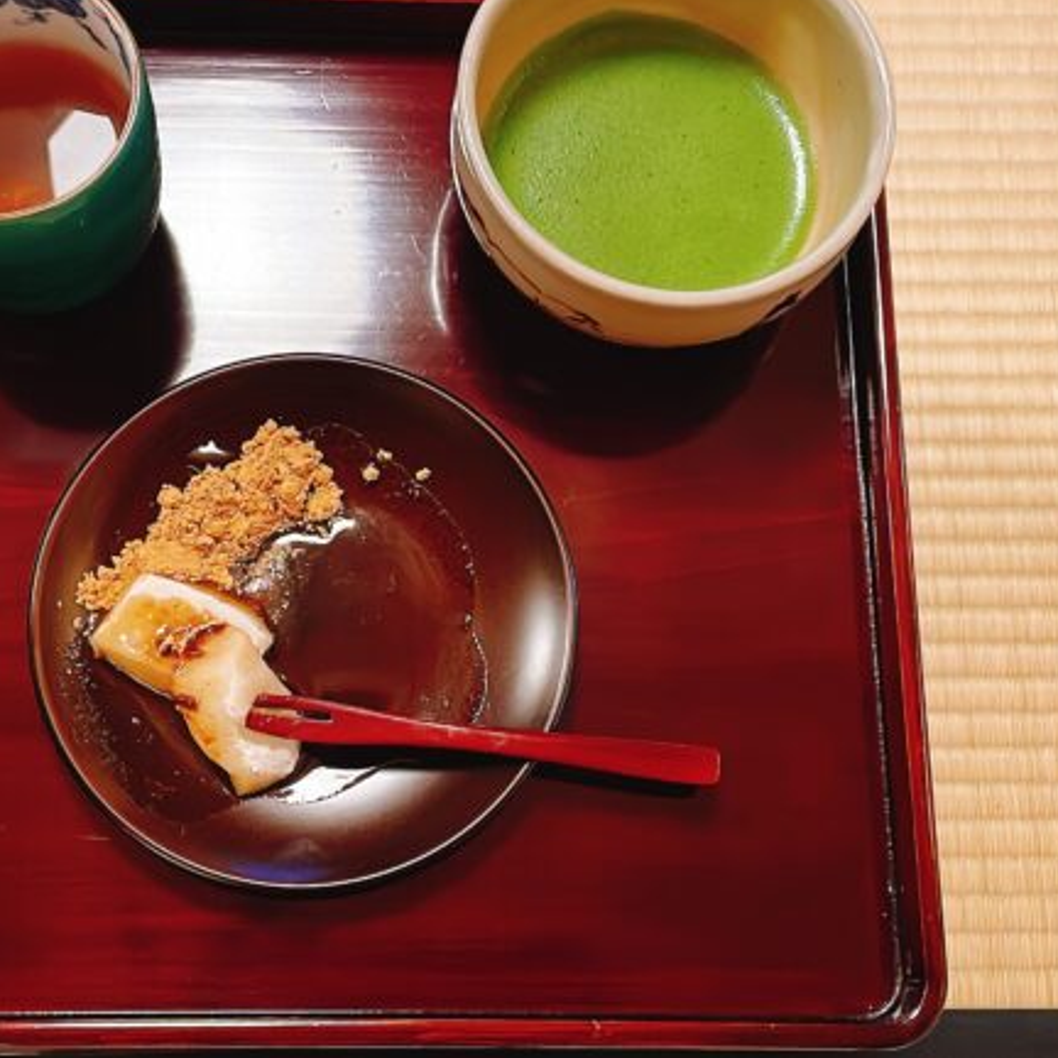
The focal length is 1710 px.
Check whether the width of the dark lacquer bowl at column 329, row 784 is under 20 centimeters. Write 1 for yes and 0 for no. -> 1
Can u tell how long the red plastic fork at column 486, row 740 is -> About 12.4 centimeters.
